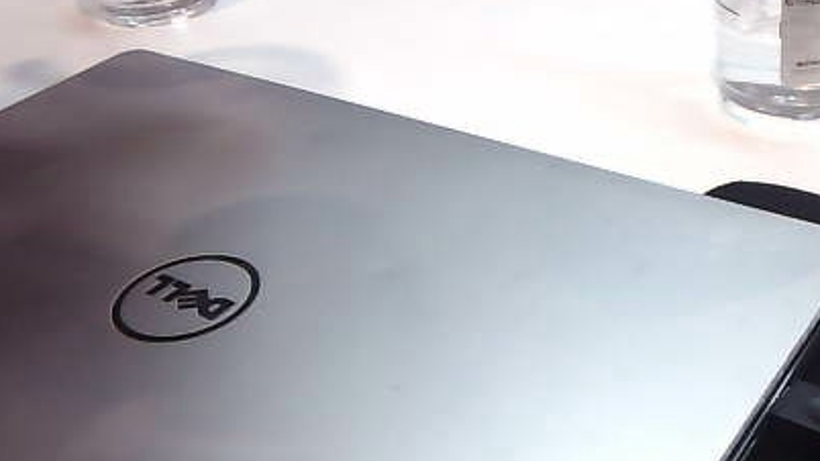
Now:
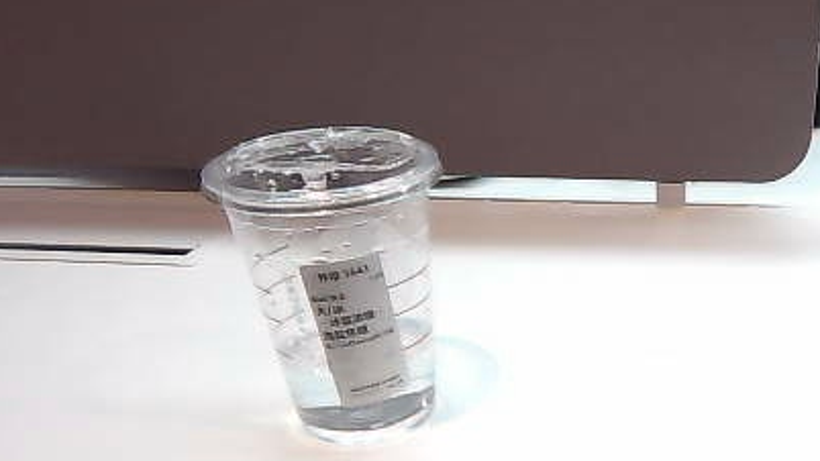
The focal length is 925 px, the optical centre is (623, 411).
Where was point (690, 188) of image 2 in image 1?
out of view
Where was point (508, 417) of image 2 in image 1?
out of view
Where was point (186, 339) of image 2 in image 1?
out of view
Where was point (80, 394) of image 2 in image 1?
[487, 37]
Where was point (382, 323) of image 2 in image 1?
out of view
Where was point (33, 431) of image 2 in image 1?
[445, 68]
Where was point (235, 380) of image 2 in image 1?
[643, 45]
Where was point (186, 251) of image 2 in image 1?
out of view
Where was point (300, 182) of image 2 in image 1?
out of view
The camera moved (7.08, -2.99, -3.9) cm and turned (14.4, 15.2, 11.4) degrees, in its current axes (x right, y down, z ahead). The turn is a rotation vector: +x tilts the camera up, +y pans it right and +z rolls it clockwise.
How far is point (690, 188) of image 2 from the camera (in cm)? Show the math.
Match in image 1: out of view, so can't triangulate
Depth ≈ 75.0 cm
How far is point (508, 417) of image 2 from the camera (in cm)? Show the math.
Match in image 1: out of view, so can't triangulate
Depth ≈ 44.5 cm
